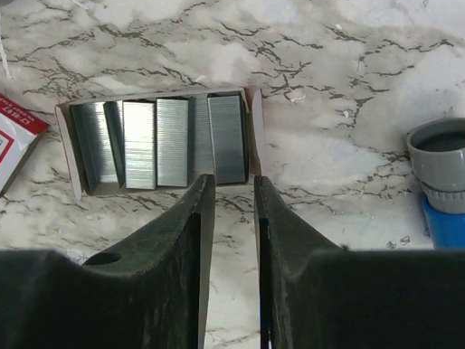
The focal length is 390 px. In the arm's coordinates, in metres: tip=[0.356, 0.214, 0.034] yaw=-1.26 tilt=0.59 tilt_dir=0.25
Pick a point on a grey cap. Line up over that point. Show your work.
Grey cap: at (451, 141)
Spot straight below the gripper: (236, 172)
Offset right in the picture ≈ 0.084 m
Offset up in the picture ≈ 0.014 m
Picture right, in the arm's axes = (cos(yaw), sin(yaw)) = (cos(-1.26), sin(-1.26)) = (0.306, -0.952)
Picture up, in the arm's axes = (-sin(yaw), cos(yaw)) = (0.952, 0.306)
Move = offset right × picture right + offset up × picture up = 0.084 × (0.306, -0.952) + 0.014 × (0.952, 0.306) = (0.039, -0.076) m
Goal = tip + move = (0.356, 0.214) + (0.039, -0.076) = (0.395, 0.138) m
Distance to move = √(0.039² + (-0.076)²) = 0.085 m
Lined up to begin with (within 0.02 m)? 0.085 ≥ 0.02, so no
